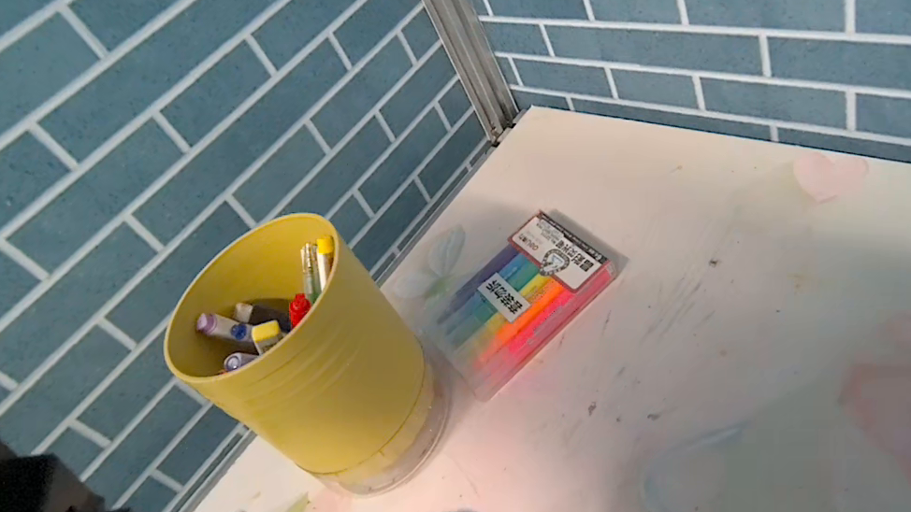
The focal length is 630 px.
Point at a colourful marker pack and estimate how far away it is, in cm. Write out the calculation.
Location: (501, 315)
Endpoints: (453, 362), (582, 238)
Apparent size = √((582 − 453)² + (362 − 238)²) = 179 px
Physical size ≈ 14.1 cm
Depth = focal length × physical size ÷ apparent size = 630 × 14.1 ÷ 179 = 49.6 cm
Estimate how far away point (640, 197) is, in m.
0.55
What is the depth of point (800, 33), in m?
0.46
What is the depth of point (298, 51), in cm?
54.8
